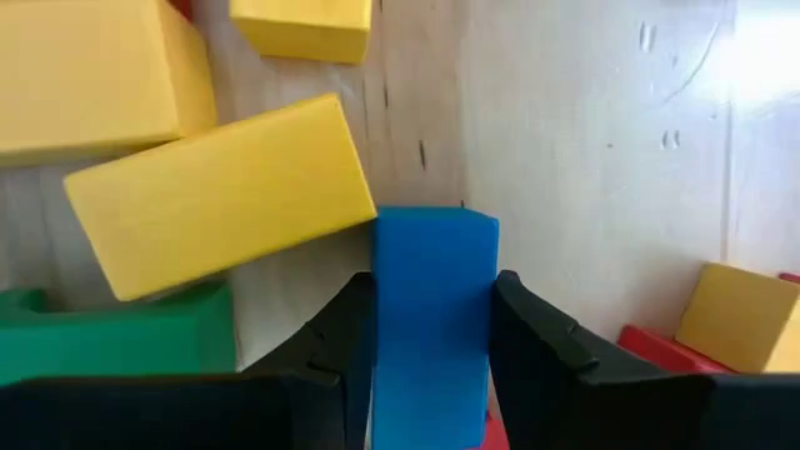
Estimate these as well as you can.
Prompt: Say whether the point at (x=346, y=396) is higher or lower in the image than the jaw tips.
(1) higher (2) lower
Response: 2

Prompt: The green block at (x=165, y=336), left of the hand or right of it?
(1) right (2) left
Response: 2

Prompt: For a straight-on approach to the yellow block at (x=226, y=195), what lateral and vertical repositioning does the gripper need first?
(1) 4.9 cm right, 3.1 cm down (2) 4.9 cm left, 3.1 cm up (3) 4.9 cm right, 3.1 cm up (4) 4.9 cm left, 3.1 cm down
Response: 2

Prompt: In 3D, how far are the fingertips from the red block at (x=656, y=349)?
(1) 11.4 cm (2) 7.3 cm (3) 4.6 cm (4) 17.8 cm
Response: 2

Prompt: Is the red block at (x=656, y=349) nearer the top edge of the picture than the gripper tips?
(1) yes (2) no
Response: 2

